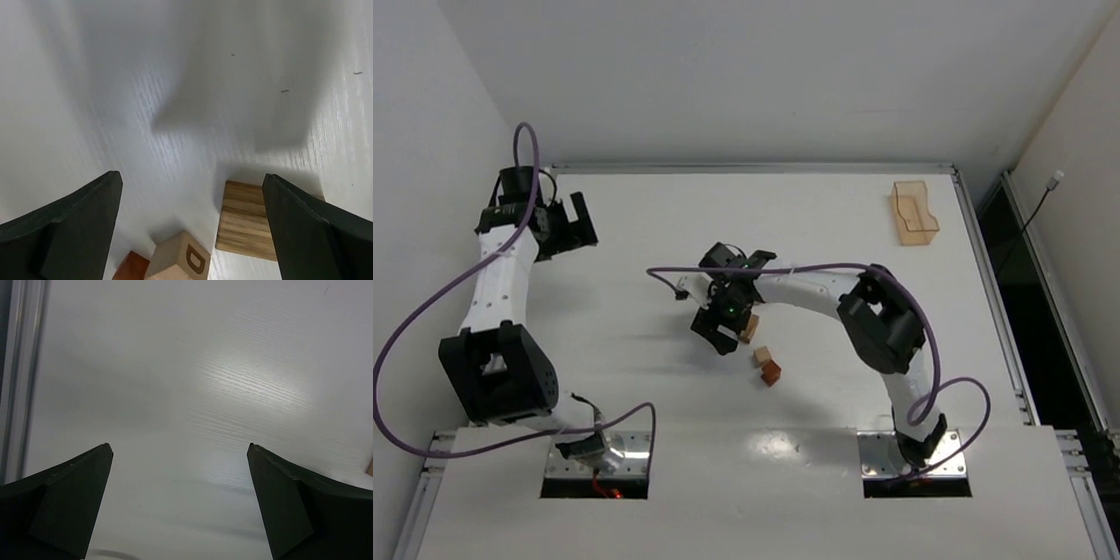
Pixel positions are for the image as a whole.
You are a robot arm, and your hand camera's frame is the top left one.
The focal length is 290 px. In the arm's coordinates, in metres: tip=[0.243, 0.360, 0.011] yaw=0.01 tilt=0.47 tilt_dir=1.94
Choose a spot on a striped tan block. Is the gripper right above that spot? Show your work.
Striped tan block: at (249, 220)
Where the gripper would land: (197, 156)
Gap right in the image ≈ 0.032 m
Gap up in the image ≈ -0.021 m
Image right, in the arm's axes = (cos(yaw), sin(yaw)) = (cos(0.01), sin(0.01)) = (1.000, 0.010)
Image up, in the arm's axes = (-sin(yaw), cos(yaw)) = (-0.010, 1.000)
Move = gap right × image right + gap up × image up = 0.032 × (1.000, 0.010) + (-0.021) × (-0.010, 1.000) = (0.032, -0.021) m
Goal = tip + move = (0.243, 0.360) + (0.032, -0.021) = (0.275, 0.339) m
Distance to move = √(0.032² + (-0.021)²) = 0.038 m
Lined up (within 0.02 m)? 0.038 ≥ 0.02, so no
